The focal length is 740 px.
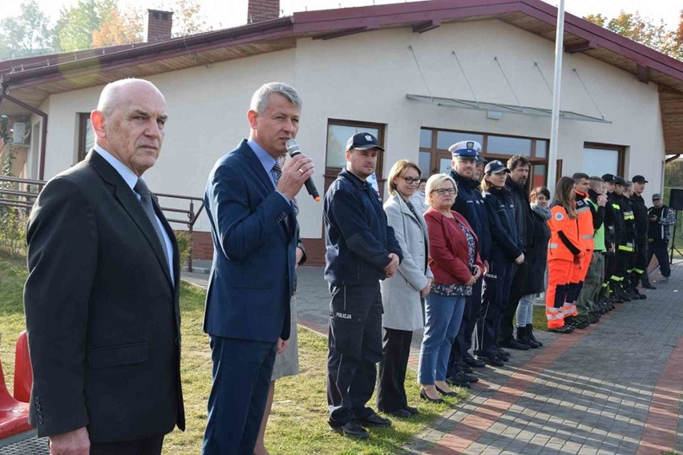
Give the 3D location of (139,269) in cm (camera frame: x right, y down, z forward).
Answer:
(-69, 14, 251)

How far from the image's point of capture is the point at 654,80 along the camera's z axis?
19375mm

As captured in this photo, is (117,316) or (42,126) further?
(42,126)

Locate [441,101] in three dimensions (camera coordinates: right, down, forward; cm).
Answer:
(230, -290, 1705)

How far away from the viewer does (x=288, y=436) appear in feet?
17.5

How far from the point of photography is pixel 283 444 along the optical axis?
17.0ft

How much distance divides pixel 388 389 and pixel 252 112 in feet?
10.4

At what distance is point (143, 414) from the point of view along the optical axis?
2.53 metres

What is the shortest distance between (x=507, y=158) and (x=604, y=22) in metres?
37.9

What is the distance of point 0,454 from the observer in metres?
3.93

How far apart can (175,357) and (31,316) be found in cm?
54

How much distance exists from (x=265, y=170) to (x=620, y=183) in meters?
11.8

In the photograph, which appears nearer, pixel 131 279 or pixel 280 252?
pixel 131 279

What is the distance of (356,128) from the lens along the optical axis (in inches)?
669

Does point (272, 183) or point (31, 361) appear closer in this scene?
point (31, 361)

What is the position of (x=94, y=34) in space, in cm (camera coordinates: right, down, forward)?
(-2288, -1791, 6856)

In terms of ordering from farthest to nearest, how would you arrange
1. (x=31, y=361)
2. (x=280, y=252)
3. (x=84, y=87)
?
(x=84, y=87)
(x=280, y=252)
(x=31, y=361)

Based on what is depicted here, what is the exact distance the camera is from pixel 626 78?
19.3 meters

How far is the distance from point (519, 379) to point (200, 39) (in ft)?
33.8

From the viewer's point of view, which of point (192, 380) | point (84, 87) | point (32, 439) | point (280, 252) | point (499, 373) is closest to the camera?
point (280, 252)

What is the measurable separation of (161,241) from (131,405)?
1.93 ft

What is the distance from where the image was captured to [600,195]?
1204 centimetres

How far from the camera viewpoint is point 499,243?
323 inches
